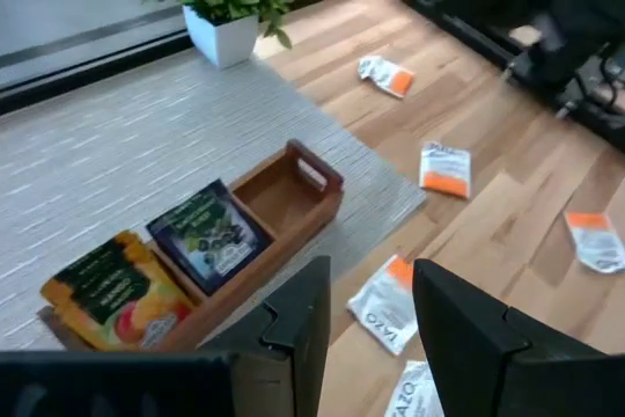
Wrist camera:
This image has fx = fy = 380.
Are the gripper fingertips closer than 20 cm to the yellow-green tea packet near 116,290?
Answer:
no
